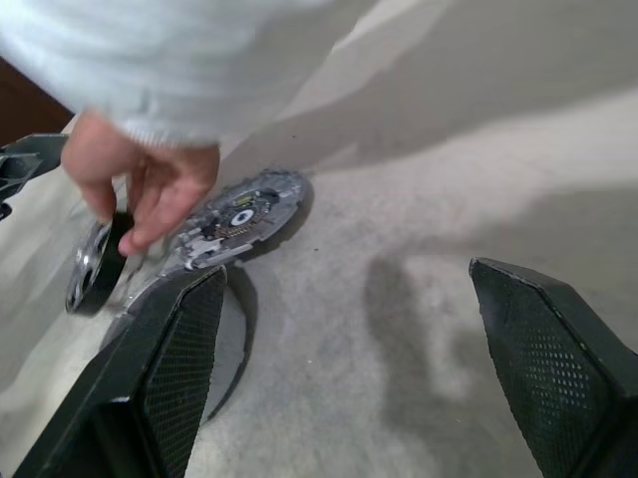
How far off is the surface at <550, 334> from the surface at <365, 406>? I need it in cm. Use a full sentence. As the crow flies, the surface at <365, 406> to the surface at <550, 334> is 10.4 cm.
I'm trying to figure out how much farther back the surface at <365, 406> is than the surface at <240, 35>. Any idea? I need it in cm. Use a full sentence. Measured from the camera, the surface at <365, 406> sits behind the surface at <240, 35> by 3.6 cm.
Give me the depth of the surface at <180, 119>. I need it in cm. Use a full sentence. The distance between the camera and the surface at <180, 119> comes out to 14.9 cm.
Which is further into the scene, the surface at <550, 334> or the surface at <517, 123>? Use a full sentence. For the surface at <550, 334> versus the surface at <517, 123>, the deeper object is the surface at <517, 123>.
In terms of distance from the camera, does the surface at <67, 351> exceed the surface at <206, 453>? Yes.
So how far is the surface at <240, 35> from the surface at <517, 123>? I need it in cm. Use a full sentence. The direct distance between the surface at <240, 35> and the surface at <517, 123> works out to 13.7 cm.
